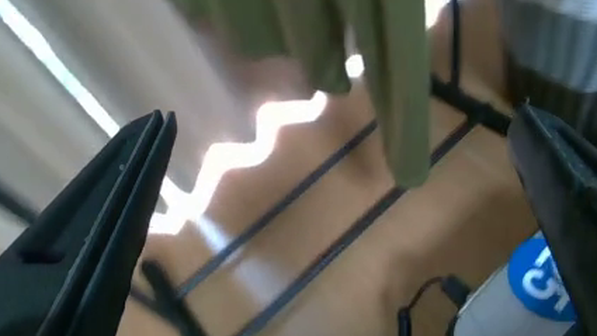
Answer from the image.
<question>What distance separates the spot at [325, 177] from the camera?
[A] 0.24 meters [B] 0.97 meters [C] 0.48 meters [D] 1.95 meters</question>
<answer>[B]</answer>
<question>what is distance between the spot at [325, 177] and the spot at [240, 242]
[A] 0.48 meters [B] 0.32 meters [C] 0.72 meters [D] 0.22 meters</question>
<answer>[D]</answer>
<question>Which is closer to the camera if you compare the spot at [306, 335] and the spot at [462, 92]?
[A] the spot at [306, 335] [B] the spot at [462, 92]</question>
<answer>[A]</answer>
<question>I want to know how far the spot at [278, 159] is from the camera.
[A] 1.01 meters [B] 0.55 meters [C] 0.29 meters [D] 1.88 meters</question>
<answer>[A]</answer>
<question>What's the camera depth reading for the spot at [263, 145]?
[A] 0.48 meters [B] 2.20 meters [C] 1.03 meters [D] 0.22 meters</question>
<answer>[C]</answer>
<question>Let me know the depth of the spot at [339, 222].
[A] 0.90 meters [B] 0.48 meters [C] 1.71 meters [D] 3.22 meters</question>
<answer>[A]</answer>
